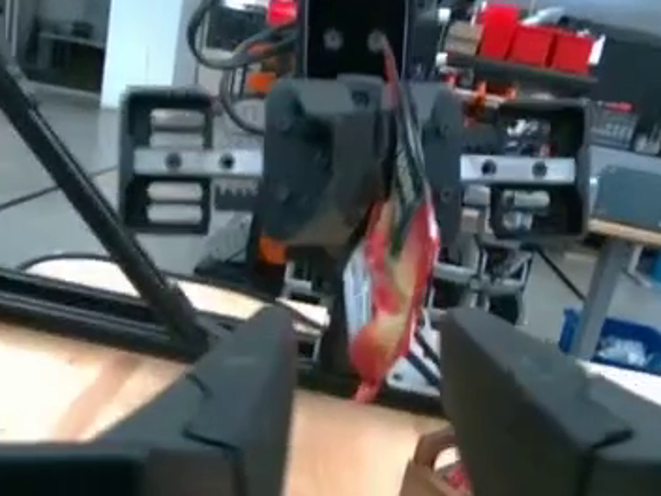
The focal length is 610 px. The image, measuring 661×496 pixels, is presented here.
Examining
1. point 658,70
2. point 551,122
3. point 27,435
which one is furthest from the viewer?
point 658,70

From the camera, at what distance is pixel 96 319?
54.3 cm

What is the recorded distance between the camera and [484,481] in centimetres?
8.7

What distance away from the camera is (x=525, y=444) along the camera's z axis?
0.074 metres

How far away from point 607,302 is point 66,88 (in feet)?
13.791

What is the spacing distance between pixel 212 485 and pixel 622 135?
4172 millimetres

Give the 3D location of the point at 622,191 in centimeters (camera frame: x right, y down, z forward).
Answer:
(94.7, -18.5, 198.4)

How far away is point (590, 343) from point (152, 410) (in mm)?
2477

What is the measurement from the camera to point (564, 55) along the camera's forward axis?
5.969 ft

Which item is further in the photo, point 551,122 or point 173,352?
point 173,352

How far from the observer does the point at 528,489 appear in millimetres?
74

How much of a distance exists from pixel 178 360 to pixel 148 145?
33.3 centimetres

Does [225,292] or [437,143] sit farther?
[225,292]

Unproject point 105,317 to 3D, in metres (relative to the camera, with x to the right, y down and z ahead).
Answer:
(-0.205, 0.062, 0.546)

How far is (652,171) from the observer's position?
6.389 feet

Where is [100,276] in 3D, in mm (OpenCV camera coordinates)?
(-248, 30, 644)

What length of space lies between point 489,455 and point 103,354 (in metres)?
0.490

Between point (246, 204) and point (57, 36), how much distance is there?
5109 mm

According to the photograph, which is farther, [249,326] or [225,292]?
[225,292]

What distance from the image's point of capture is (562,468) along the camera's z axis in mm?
66

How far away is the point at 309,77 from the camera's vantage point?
0.839 ft

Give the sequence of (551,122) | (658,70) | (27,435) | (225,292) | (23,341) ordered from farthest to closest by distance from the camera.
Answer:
(658,70) > (225,292) > (23,341) > (27,435) > (551,122)

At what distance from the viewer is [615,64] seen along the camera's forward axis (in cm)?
392.0
